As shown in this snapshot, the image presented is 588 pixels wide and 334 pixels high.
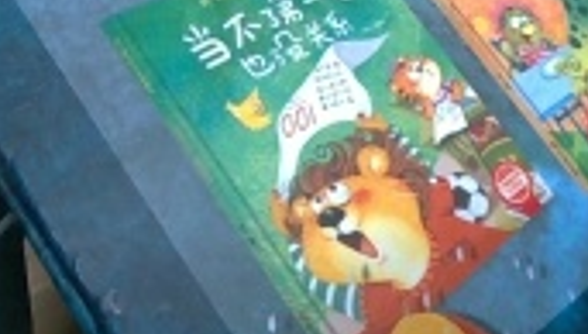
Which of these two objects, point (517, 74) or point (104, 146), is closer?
point (104, 146)

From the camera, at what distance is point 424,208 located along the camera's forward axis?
87mm

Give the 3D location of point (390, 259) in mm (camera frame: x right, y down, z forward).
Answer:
(11, 10, 83)

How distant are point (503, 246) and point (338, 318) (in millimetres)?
23

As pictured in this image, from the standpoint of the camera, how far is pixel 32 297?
104 millimetres

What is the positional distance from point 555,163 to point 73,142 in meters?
0.059

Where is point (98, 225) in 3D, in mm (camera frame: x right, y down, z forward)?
(-20, 6, 75)

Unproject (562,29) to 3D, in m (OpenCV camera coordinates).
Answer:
(0.037, -0.019, 0.105)

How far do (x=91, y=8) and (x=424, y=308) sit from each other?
1.98 inches

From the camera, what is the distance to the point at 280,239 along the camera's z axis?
8.0 centimetres

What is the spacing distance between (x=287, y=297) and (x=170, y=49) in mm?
31

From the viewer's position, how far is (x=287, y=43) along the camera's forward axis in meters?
0.090

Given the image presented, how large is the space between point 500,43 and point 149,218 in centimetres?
5.3

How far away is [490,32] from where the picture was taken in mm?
101

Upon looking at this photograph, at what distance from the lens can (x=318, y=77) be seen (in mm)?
90

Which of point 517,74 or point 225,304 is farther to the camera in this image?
point 517,74

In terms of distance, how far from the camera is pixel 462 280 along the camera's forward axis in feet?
0.279

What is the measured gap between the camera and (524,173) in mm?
93

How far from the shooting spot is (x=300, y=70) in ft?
0.293
